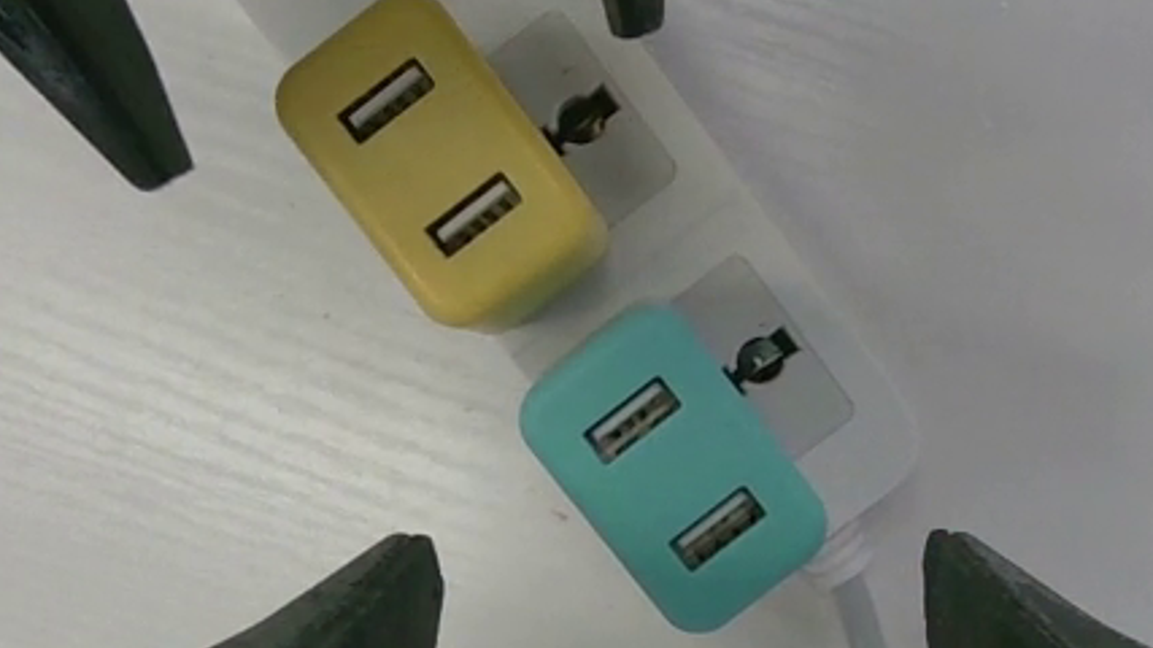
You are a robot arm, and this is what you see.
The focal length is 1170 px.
For the log: distance between the teal plug located at column 641, row 430 and the yellow plug located at column 419, row 141 in centimetres? Round it.

5 cm

1 cm wide hole, the yellow plug located at column 419, row 141 pass or not

no

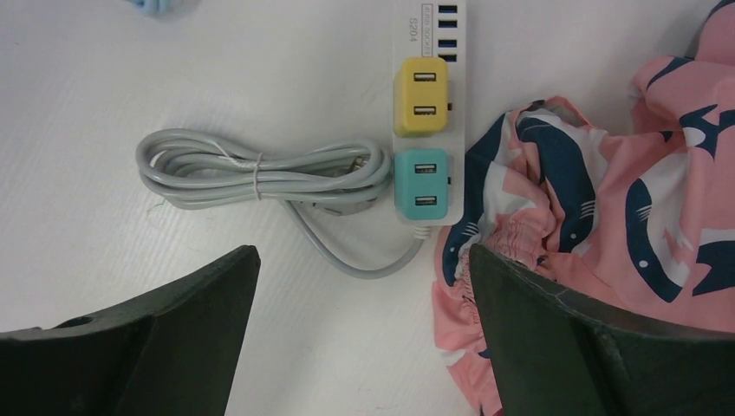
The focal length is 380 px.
For the log: distance between the teal plug located at column 422, row 164 and the white power strip located at column 430, row 22 in centimetres? Round it.

10 cm

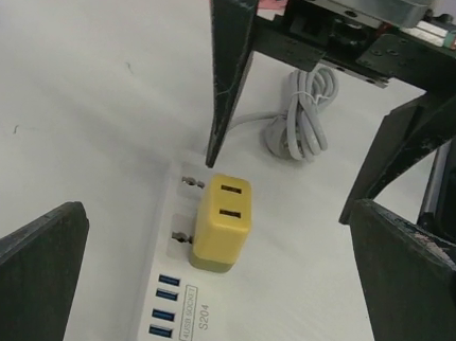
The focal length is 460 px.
For the log: distance between the yellow plug located at column 225, row 207 and the white power strip located at column 175, row 339 in centimetres? Round it.

7 cm

